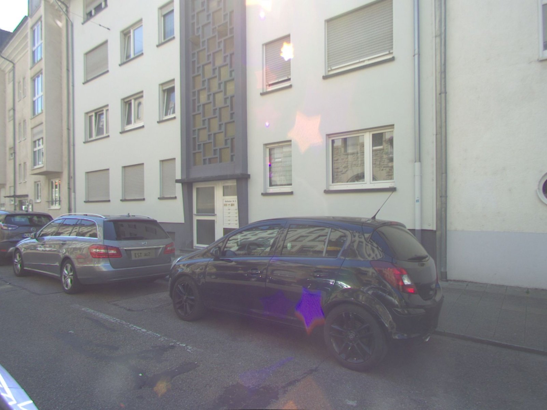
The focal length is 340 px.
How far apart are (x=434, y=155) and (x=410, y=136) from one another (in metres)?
0.63

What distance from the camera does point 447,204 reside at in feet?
22.1

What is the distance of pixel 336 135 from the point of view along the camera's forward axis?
8.41 m

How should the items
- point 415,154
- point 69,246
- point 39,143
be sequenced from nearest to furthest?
point 69,246 < point 415,154 < point 39,143

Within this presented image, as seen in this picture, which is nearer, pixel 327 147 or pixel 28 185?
pixel 327 147

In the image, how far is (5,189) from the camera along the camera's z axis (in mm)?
25716

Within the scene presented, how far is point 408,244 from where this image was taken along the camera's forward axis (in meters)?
3.38

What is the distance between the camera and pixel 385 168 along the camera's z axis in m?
8.08

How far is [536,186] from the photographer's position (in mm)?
6017

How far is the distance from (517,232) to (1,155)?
1245 inches

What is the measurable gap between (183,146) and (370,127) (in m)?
6.34

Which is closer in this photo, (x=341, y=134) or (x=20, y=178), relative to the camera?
(x=341, y=134)

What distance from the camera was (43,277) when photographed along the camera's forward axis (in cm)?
802

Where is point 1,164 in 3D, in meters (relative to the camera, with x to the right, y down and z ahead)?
(-20.43, -2.97, 25.32)

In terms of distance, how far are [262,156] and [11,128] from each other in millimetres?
24476

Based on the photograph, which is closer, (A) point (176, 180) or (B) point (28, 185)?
(A) point (176, 180)

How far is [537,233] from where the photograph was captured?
6.02 metres

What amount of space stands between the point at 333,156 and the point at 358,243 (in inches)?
218

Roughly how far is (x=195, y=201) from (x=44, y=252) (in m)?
5.03

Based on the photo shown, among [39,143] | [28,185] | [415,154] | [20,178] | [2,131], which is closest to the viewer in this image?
[415,154]

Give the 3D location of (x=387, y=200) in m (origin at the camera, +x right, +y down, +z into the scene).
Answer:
(2.51, -0.09, 7.55)

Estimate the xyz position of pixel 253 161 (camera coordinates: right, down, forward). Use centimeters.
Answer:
(-59, -123, 989)

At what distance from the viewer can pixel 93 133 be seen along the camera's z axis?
1756 cm
